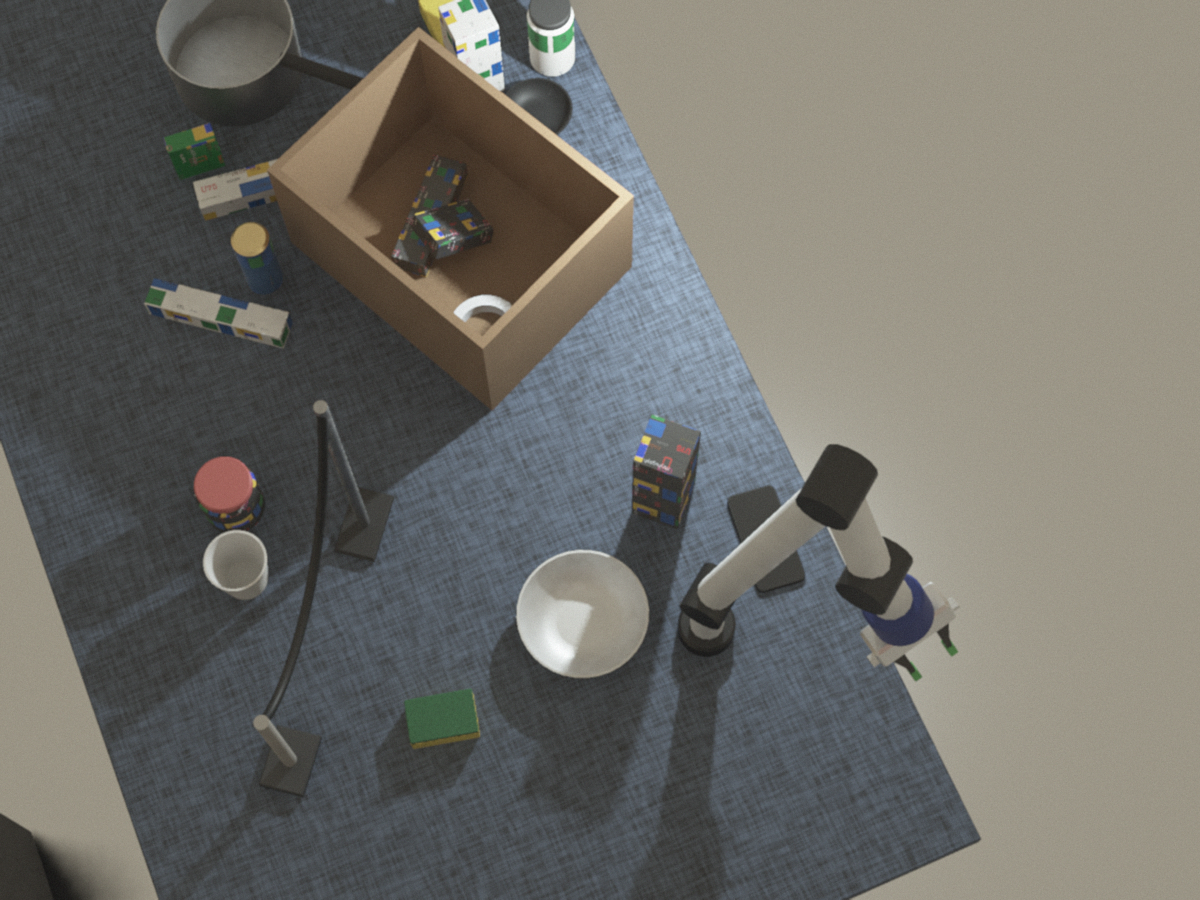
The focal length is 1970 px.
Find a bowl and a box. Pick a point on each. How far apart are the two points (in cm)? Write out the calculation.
Bowl: pixel (582, 613), depth ~ 267.8 cm
Box: pixel (218, 313), depth ~ 280.1 cm
Offset in the image plane ~ 66.6 cm
Depth offset = 280.1 - 267.8 = 12.3 cm
Distance = sqrt(offset in the image plane**2 + depth offset**2) = sqrt(66.6**2 + 12.3**2) = 67.7 cm
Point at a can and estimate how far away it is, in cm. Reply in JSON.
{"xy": [257, 258], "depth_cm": 274.1}
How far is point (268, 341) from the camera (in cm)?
281.2
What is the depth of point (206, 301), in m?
2.808
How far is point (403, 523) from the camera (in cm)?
272.9
